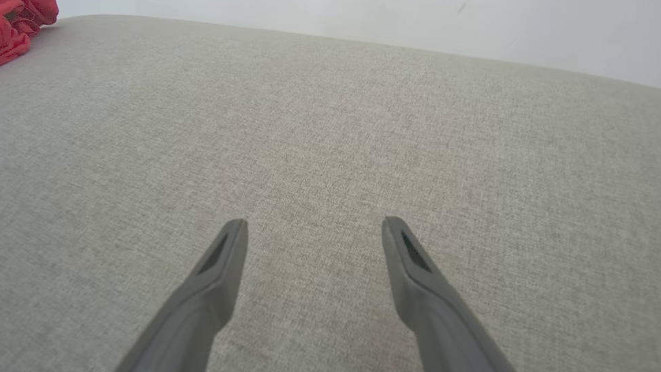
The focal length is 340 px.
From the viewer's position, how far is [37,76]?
0.915 feet

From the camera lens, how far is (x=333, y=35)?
0.54m

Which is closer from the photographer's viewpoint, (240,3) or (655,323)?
(655,323)

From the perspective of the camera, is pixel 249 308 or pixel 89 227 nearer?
pixel 249 308

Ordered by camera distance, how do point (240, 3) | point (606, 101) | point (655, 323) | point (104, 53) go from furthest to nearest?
point (240, 3)
point (104, 53)
point (606, 101)
point (655, 323)

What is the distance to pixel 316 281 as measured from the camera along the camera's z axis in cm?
12.7

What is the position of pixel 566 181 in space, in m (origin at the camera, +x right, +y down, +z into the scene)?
(0.116, -0.002, 0.163)

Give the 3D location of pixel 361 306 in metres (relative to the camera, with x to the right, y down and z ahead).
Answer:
(0.012, 0.044, 0.119)

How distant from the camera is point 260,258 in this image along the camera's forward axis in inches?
5.34

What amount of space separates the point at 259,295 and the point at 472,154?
13.1 cm

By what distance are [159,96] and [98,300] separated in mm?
156

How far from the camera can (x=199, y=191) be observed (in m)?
0.17

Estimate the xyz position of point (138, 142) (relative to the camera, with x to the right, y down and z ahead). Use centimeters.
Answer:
(-11.2, -2.5, 19.6)

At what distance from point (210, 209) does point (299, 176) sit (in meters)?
0.05

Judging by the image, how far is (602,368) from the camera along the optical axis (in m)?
0.10

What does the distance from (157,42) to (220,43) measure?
0.06 metres

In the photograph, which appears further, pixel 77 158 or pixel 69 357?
pixel 77 158

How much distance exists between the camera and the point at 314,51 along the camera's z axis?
12.01 inches

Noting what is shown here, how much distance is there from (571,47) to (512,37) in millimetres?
70

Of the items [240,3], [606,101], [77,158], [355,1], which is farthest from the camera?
[240,3]

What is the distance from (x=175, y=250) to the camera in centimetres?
14.1

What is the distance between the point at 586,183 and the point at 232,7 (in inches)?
23.19

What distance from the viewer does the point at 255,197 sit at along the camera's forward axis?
0.16m
